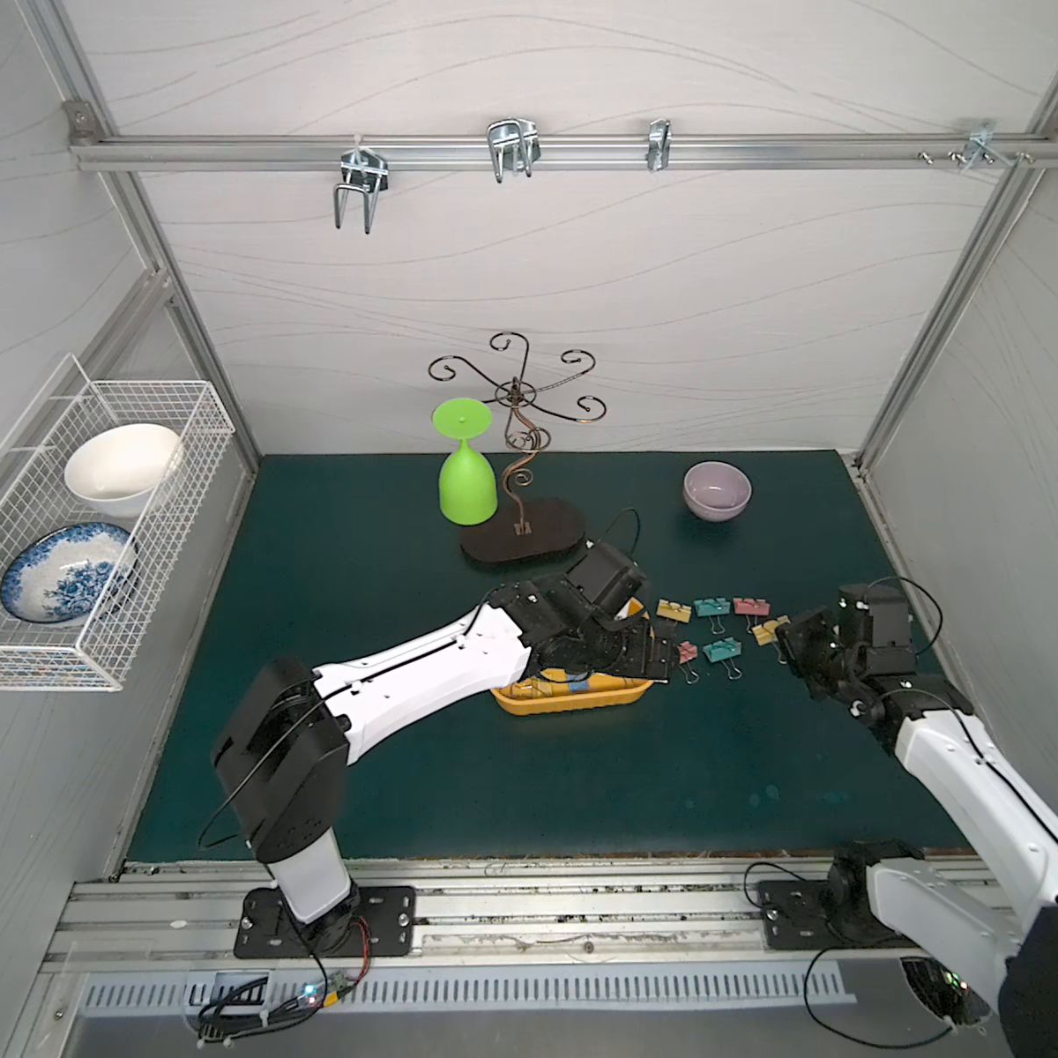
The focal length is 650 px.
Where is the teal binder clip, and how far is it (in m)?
(715, 608), 0.999 m
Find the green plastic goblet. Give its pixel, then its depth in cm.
(468, 491), 88.5 cm
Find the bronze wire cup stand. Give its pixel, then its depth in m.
(524, 528), 1.109 m
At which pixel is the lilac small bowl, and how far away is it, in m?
(715, 491), 1.166 m
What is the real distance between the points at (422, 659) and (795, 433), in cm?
97.1
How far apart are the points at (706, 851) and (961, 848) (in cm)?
32.1
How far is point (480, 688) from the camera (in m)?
0.559
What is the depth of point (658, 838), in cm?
81.7
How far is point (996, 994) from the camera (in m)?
0.476
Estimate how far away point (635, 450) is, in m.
1.244
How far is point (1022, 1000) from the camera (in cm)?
43.4
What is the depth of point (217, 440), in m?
0.789
